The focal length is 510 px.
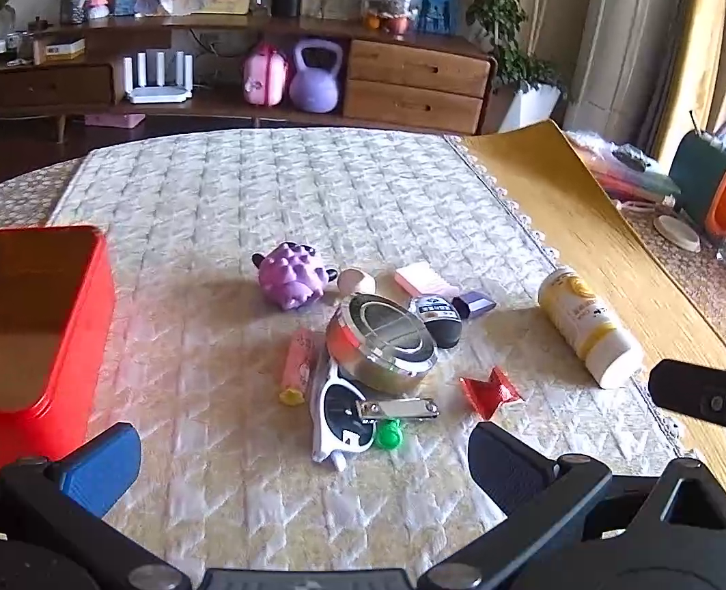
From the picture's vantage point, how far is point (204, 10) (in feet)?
5.424

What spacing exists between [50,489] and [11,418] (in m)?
0.170

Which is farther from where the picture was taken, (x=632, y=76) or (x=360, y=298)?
(x=632, y=76)

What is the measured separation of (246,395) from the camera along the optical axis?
319 mm

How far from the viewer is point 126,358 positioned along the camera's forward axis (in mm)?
326

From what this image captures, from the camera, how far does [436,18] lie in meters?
1.808

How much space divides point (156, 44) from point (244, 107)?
43.8 cm

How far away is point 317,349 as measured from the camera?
35.4cm

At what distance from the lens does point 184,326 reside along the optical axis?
362 millimetres

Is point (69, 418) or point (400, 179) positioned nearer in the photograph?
point (69, 418)

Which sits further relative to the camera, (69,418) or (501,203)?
(501,203)

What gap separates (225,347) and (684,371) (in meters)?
0.288

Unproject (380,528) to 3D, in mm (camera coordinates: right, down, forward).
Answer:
(12, 127, 259)

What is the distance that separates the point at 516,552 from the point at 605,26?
6.651 feet

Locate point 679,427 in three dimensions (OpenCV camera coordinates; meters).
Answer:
(0.261, 0.104, 0.349)

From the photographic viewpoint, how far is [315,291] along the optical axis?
37.8 centimetres

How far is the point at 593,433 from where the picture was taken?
0.336 m

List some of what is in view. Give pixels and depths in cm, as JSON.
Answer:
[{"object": "nail clipper", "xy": [395, 410], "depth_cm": 31.5}, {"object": "white-and-yellow bottle", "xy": [587, 328], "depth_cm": 37.9}, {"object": "round metal tin", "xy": [382, 341], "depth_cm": 32.4}, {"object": "yellow mat", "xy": [612, 274], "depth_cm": 52.8}, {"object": "red wrapper", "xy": [490, 391], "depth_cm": 32.8}, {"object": "car key", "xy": [438, 315], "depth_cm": 39.1}]
